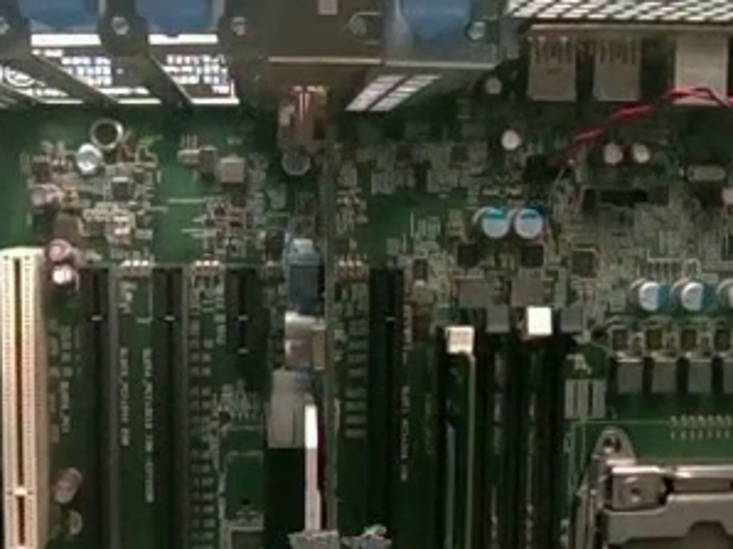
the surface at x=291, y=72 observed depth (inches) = 7
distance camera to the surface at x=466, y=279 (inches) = 11
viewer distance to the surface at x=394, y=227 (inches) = 11
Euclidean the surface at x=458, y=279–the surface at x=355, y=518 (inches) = 3
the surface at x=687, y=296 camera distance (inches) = 11
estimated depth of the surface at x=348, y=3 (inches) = 6
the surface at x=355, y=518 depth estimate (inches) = 11
